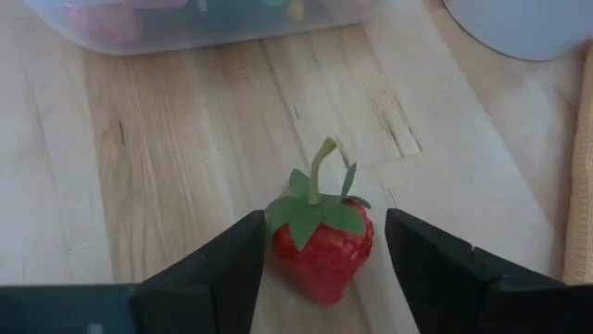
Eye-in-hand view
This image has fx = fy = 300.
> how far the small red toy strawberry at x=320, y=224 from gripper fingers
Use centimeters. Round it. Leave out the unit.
2
